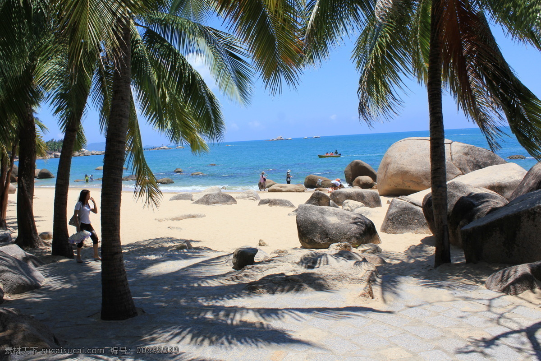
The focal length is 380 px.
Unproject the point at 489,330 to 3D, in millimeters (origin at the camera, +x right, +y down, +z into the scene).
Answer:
(2038, 1392, 3539)

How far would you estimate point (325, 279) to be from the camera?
5.01m

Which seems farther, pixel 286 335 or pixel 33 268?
pixel 33 268

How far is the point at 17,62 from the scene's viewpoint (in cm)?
522

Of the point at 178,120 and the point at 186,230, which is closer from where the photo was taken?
the point at 178,120

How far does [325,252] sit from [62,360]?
4.27 metres

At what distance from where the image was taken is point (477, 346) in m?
3.23

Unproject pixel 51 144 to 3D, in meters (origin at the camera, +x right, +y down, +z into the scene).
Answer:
(-45.29, -7.42, 78.62)

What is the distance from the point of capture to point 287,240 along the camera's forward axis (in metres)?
9.37

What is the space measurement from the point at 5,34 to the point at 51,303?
3.32 metres

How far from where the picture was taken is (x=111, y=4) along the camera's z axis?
285cm

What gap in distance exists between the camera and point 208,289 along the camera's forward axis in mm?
5145

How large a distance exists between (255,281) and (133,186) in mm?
29130

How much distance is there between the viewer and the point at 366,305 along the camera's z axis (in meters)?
4.25

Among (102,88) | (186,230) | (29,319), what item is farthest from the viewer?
(186,230)

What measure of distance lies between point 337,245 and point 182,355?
179 inches

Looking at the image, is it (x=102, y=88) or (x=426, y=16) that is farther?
(x=102, y=88)

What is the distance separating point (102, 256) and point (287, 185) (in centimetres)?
1937

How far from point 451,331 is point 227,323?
6.92 ft

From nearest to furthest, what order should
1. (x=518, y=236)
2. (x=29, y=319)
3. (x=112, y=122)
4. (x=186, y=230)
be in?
(x=29, y=319), (x=112, y=122), (x=518, y=236), (x=186, y=230)

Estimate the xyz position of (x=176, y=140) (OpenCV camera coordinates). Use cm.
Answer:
(-228, -97, 921)

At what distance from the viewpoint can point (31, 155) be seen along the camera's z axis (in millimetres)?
7914

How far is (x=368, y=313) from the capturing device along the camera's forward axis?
156 inches
